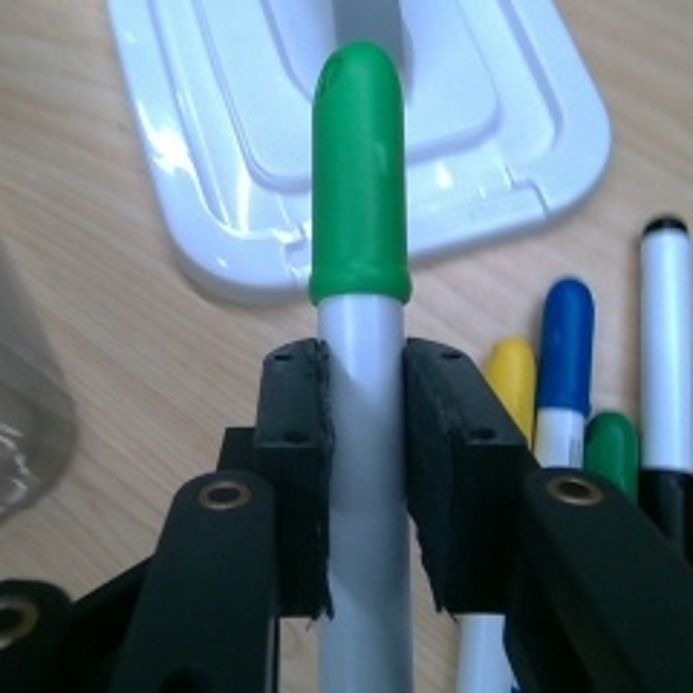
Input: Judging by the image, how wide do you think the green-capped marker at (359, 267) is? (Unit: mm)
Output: 16 mm.
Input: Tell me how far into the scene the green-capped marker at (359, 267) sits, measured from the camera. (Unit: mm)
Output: 103 mm.
